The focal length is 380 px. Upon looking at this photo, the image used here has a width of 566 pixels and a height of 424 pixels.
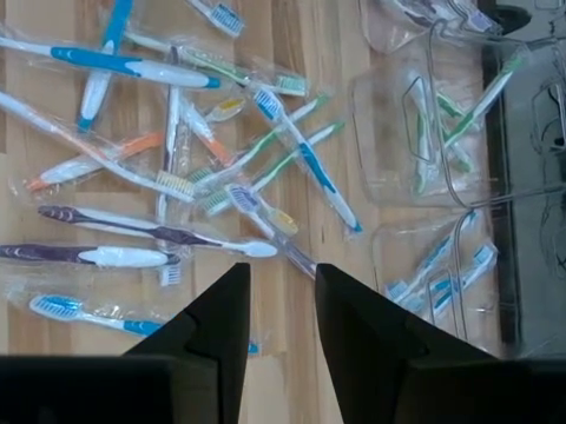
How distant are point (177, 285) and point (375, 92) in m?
0.308

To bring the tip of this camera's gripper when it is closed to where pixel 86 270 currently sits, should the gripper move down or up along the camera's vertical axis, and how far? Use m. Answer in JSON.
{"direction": "down", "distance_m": 0.023}

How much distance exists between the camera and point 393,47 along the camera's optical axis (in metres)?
0.469

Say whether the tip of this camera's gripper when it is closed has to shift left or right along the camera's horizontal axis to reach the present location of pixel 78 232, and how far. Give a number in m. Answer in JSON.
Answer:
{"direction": "left", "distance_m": 0.147}

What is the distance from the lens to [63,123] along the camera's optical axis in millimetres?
262

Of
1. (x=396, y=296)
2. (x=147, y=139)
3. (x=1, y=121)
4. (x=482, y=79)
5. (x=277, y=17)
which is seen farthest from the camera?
(x=482, y=79)

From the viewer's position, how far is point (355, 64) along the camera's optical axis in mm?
432

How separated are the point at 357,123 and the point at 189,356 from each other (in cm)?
40.0

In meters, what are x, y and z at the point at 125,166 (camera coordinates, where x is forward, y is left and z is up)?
(0.282, 0.120, 0.035)

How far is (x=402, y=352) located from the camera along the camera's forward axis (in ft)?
0.203

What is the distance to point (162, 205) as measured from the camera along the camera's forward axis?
0.289 m

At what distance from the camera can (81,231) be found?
0.264 m

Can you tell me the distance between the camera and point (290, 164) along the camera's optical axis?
37.1 cm

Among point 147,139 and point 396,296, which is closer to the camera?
point 147,139

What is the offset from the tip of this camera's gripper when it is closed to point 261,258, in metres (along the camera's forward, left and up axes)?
(0.238, 0.021, -0.023)

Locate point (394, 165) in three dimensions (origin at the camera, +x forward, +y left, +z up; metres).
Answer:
(0.456, -0.127, 0.054)

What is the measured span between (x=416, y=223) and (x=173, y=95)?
32.1 cm

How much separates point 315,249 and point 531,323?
14.07 inches

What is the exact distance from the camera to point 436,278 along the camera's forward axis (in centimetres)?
47.5

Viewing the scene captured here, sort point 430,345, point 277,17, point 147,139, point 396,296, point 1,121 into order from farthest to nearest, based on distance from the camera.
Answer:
point 396,296
point 277,17
point 147,139
point 1,121
point 430,345

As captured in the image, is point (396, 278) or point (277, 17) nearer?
point (277, 17)

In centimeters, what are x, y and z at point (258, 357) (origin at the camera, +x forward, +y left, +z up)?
(34.1, 2.2, -13.0)

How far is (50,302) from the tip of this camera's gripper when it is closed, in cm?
20.8

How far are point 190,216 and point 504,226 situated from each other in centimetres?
45.2

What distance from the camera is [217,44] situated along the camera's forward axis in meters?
0.337

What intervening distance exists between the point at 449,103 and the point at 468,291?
0.242 m

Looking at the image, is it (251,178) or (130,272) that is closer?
(130,272)
